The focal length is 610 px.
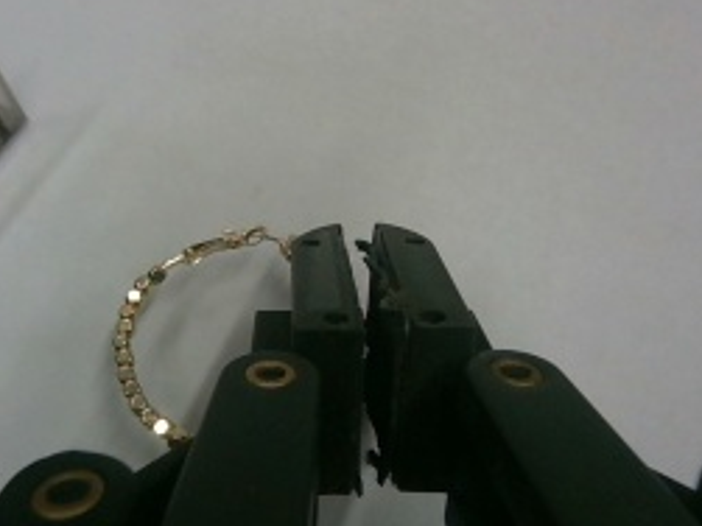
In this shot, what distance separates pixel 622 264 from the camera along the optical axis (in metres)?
0.129

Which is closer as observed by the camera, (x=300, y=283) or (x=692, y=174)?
(x=300, y=283)

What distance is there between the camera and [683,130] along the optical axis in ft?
0.482

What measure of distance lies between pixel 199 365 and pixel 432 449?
0.169 feet

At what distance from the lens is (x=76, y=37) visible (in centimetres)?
15.1

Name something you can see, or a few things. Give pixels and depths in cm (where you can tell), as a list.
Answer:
- gold bracelet [127, 345]
- white table [571, 90]: 15.1 cm

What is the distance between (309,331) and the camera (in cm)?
7.6

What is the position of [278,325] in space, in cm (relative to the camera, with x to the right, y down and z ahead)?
(-1.1, 0.9, 8.8)

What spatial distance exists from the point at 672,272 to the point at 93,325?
11.7cm

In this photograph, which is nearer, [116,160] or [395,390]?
[395,390]

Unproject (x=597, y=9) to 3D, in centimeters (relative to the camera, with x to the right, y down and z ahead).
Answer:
(6.4, -6.7, 16.4)

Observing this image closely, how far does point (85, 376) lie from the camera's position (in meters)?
0.110

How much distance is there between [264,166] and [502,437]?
0.089m

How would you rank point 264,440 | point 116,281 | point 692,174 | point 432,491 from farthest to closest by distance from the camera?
1. point 692,174
2. point 116,281
3. point 432,491
4. point 264,440

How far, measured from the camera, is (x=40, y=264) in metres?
0.120

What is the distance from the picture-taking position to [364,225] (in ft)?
0.426

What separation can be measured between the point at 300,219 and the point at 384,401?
0.186 ft

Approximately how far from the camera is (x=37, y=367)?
0.110 metres
